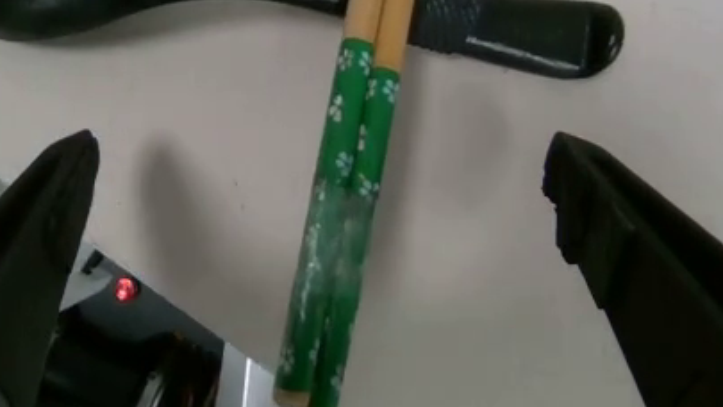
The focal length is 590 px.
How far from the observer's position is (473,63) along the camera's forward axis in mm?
148

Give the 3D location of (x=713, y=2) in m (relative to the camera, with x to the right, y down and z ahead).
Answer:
(0.088, -0.051, 0.154)

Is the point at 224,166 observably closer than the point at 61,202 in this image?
No

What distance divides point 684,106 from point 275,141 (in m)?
0.103

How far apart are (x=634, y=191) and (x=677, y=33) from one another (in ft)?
0.233

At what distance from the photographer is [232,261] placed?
0.466ft

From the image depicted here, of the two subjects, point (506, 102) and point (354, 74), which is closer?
point (354, 74)

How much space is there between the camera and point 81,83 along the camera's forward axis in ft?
0.449

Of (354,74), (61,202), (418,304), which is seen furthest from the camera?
(418,304)

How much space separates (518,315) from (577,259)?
0.122 ft

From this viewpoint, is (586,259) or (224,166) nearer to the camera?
(586,259)

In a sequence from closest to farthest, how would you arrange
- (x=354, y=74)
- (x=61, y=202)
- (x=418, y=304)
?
(x=61, y=202)
(x=354, y=74)
(x=418, y=304)

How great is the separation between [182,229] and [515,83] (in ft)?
0.298

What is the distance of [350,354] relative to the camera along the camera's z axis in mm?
146

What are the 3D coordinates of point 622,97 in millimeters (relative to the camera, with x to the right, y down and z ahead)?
(64, -27, 152)

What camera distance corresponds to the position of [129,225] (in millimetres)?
139

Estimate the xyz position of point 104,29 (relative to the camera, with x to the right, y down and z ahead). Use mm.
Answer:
(-65, -44, 137)

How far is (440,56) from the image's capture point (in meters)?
0.147

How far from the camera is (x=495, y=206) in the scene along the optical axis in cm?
14.9

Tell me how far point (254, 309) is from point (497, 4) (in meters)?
0.094

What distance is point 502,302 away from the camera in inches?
5.89

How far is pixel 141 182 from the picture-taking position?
139mm
